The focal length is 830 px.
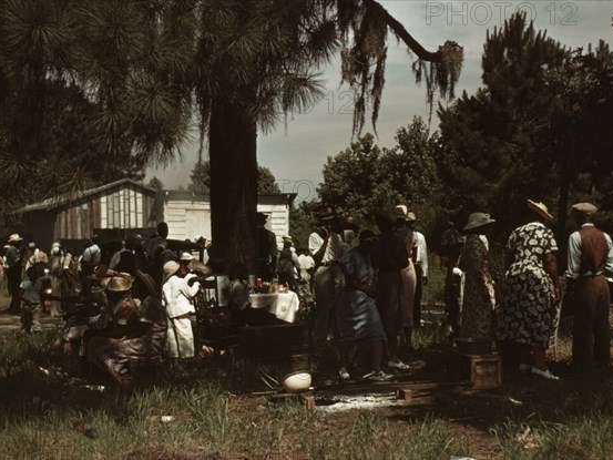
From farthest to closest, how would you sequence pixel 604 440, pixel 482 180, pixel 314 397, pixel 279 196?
1. pixel 279 196
2. pixel 482 180
3. pixel 314 397
4. pixel 604 440

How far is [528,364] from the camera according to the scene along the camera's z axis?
8.38m

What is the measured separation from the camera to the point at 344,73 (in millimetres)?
11426

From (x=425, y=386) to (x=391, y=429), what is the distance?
5.21ft

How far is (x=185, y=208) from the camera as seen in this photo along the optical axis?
32411 mm

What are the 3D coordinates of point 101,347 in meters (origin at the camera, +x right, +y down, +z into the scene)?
(-2.04, 1.17, 8.24)

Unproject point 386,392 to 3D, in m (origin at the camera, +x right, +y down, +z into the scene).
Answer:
(0.73, 1.48, 7.52)

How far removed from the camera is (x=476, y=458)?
542 centimetres

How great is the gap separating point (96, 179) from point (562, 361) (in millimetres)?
5526

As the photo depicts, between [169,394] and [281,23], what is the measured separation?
3.86 m

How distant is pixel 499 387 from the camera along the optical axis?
7.80 m

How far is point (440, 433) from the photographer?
19.1 feet

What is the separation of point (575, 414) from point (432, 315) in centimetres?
860

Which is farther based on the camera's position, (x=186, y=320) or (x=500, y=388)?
(x=186, y=320)

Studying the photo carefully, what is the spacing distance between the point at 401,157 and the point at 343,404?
39.5 meters

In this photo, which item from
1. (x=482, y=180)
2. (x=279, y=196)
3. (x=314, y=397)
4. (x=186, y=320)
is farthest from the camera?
(x=279, y=196)

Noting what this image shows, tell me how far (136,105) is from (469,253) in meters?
3.72

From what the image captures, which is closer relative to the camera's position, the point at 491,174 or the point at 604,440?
the point at 604,440

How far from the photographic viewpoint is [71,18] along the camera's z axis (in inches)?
281

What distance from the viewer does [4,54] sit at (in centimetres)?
679

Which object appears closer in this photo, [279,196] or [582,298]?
[582,298]

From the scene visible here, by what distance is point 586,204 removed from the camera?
8.55 meters

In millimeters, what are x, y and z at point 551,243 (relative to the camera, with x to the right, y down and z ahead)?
(2412, 131, 8131)
